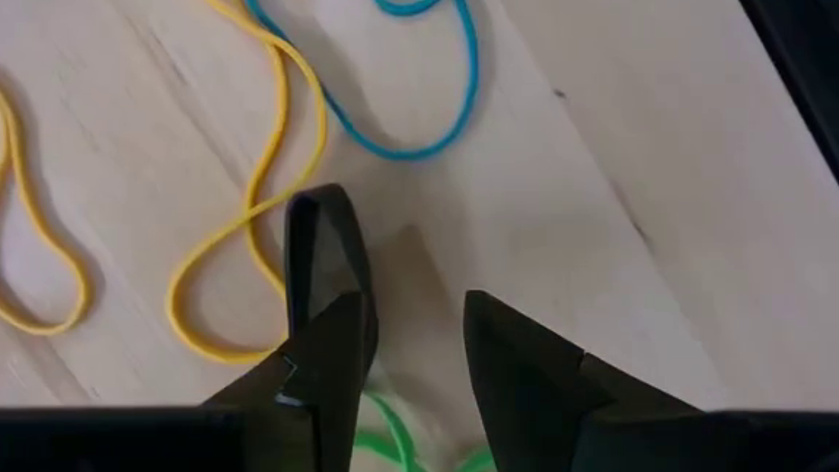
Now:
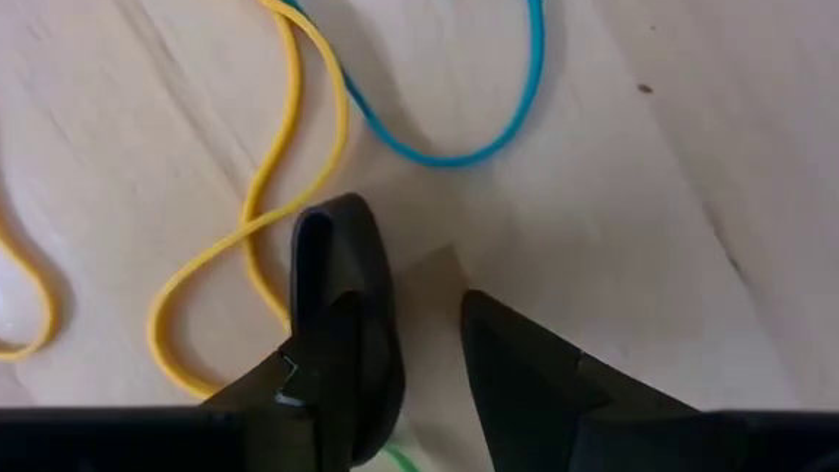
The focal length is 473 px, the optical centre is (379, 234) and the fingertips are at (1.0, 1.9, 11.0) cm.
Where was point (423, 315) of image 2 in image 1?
[397, 284]
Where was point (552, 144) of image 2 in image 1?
[490, 140]
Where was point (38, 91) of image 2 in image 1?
[74, 108]
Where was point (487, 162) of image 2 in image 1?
[438, 155]
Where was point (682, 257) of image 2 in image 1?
[599, 229]
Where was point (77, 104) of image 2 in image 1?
[106, 119]
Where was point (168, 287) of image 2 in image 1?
[183, 267]
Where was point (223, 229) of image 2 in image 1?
[228, 216]
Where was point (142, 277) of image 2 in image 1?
[161, 260]
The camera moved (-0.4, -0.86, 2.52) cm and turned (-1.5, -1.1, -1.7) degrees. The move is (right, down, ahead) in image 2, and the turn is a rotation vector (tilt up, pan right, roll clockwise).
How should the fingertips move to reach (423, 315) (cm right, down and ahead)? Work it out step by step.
In image 1: (397, 284)
Lens distortion: small
Without the rotation = (397, 284) rotated by (1.5, 1.1, 1.7) degrees = (405, 272)
Disparity in y = 272 - 315 = -43 px
Pixels from centre = 272 - 234 = 38 px
Depth = (focal length * move down - pixels from centre * move ahead) / disparity = (473 * (-0.86) - 38 * 2.52) / (-43) = (-406.78 - 95.76) / (-43) = -502.54 / (-43) = 11.7 cm
Right of the camera = (x - centre x) * depth / focal length = (423 - 379) * 11.7 / 473 = 1.1 cm
Down from the camera = (y - centre y) * depth / focal length = (315 - 234) * 11.7 / 473 = 2.0 cm
Offset = (right, down, depth) - fingertips = (1.1, 2.0, 11.7) - (1.0, 1.9, 11.0) = (0.1, 0.1, 0.7) cm
Is that point where the fingertips would close? maybe
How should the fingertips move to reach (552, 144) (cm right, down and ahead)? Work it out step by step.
In image 1: (490, 140)
Lens distortion: small
Without the rotation = (490, 140) rotated by (1.5, 1.1, 1.7) degrees = (503, 130)
Disparity in x = 503 - 552 = -49 px
Pixels from centre = 503 - 379 = 124 px
Depth = (focal length * move right - pixels from centre * move ahead) / disparity = (473 * (-0.4) - 124 * 2.52) / (-49) = (-189.2 - 312.48) / (-49) = -501.68 / (-49) = 10.2 cm
Right of the camera = (x - centre x) * depth / focal length = (552 - 379) * 10.2 / 473 = 3.7 cm
Down from the camera = (y - centre y) * depth / focal length = (144 - 234) * 10.2 / 473 = -1.9 cm
Offset = (right, down, depth) - fingertips = (3.7, -1.9, 10.2) - (1.0, 1.9, 11.0) = (2.7, -3.8, -0.8) cm
Is that point where the fingertips would close? no
